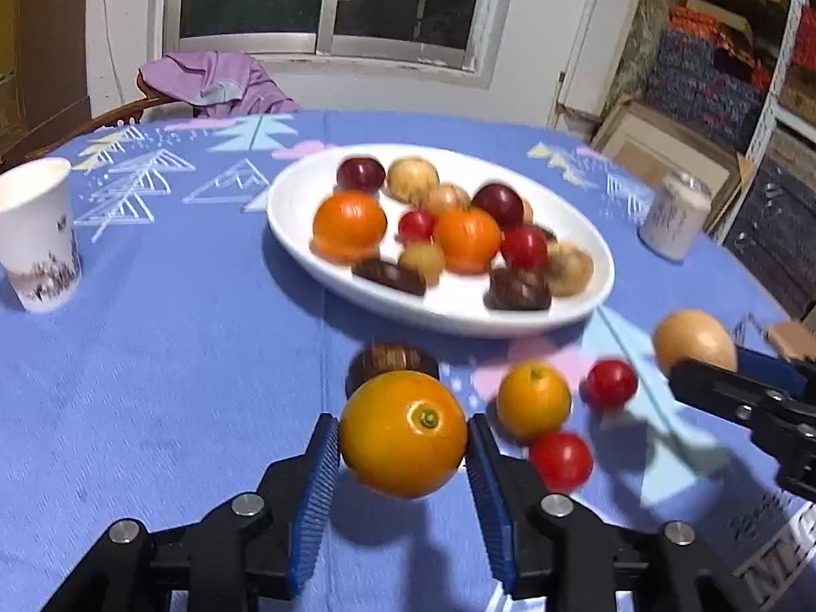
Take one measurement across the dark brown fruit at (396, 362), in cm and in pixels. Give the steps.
Real size ~ 4.1 cm
Opposite edges: (347, 373), (431, 356)
Apparent size = sqrt((431 - 347)**2 + (373 - 356)**2) = 86 px
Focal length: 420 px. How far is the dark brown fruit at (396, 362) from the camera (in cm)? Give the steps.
Distance from the camera = focal length * real size / apparent size = 420 * 4.1 / 86 = 20.0 cm
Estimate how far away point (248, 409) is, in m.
0.186
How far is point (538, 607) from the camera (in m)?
0.135
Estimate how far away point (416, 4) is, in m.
1.157
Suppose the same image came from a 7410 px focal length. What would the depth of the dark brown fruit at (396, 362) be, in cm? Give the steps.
Distance from the camera = focal length * real size / apparent size = 7410 * 4.1 / 86 = 353.3 cm
